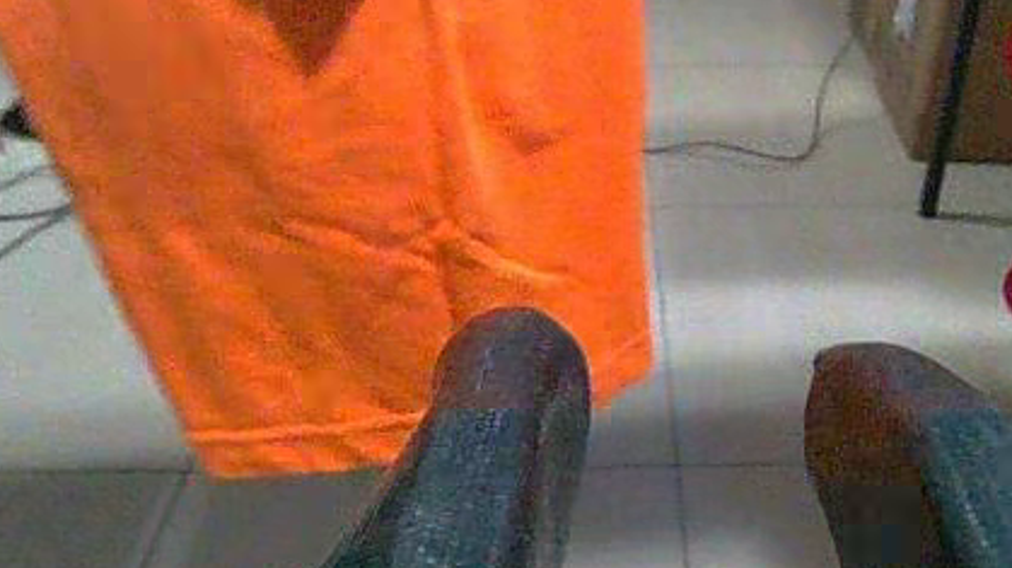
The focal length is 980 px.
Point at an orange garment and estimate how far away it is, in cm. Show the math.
Position in the image: (324, 177)
Endpoints: (25, 95), (641, 83)
Size in pixels = √((641 - 25)² + (95 - 83)²) = 616 px
True size ≈ 22.0 cm
Distance from the camera = focal length · true size / size in pixels = 980 · 22.0 / 616 = 35.0 cm
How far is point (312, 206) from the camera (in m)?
0.353
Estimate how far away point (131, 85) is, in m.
0.335
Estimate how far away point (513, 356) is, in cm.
8.6
